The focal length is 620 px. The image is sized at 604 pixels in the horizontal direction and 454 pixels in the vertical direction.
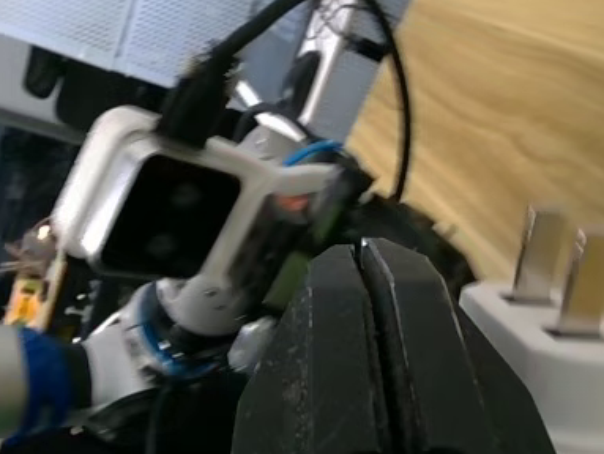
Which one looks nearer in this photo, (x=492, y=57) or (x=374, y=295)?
(x=374, y=295)

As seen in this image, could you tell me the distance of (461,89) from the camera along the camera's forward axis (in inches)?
19.50

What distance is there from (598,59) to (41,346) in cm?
37.4

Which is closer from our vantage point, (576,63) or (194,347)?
(194,347)

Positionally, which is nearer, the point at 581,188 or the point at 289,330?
the point at 289,330

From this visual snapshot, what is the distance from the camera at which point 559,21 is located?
1.343 feet

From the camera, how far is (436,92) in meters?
0.528

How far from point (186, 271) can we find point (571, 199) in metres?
0.252

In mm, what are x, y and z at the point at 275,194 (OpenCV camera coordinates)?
(-10, -12, 225)

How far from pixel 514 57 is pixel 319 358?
0.429 meters

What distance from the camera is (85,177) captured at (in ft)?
0.675

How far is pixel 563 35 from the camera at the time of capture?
15.87 inches

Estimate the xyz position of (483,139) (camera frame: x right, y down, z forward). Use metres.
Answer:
(0.136, -0.065, 0.455)

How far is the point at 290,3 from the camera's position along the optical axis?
20.5 cm

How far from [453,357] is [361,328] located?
11 millimetres

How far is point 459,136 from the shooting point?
1.581 ft

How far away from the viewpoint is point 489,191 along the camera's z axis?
436 mm

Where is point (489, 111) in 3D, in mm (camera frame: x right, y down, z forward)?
(141, -86, 455)

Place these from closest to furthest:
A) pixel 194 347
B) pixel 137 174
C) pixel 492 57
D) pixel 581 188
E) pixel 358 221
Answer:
pixel 137 174
pixel 358 221
pixel 194 347
pixel 581 188
pixel 492 57

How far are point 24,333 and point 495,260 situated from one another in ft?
0.976

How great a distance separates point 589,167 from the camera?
35.9 centimetres

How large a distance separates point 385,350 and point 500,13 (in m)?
0.464

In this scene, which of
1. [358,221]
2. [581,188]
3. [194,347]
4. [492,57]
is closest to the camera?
[358,221]
